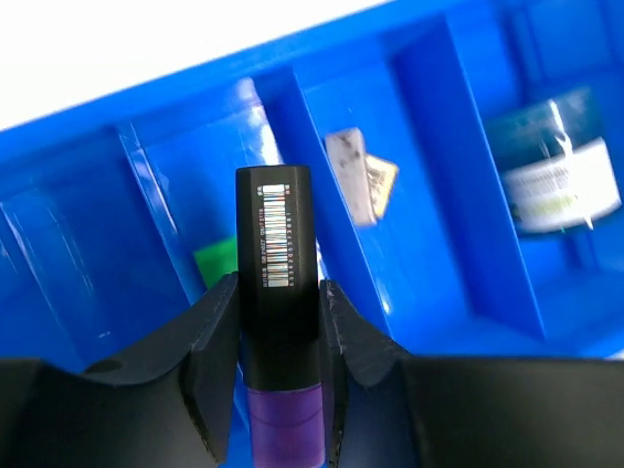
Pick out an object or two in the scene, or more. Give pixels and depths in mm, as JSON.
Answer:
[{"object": "purple-tipped marker", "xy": [277, 301], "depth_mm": 134}, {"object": "blue tray", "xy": [570, 24], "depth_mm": 245}]

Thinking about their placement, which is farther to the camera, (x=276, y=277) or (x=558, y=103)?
(x=558, y=103)

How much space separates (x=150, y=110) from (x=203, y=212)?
0.296ft

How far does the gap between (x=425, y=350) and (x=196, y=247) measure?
15.6cm

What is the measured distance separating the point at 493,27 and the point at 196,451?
0.981ft

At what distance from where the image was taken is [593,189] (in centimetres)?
23.0

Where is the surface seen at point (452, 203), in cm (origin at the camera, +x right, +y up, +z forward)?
(8.7, 1.9, 27.2)

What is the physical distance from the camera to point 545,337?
0.241 meters

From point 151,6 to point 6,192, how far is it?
127 mm

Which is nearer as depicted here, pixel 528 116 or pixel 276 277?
pixel 276 277

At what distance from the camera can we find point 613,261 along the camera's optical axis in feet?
0.927

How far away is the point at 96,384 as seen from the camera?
4.2cm

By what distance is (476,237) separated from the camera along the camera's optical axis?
26.3cm

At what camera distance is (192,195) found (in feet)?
0.807

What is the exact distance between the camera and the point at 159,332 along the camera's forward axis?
93 mm

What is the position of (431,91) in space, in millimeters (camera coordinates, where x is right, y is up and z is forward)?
(67, 81, 247)

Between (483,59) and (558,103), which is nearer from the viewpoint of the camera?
(558,103)

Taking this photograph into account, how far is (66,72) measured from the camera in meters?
0.230
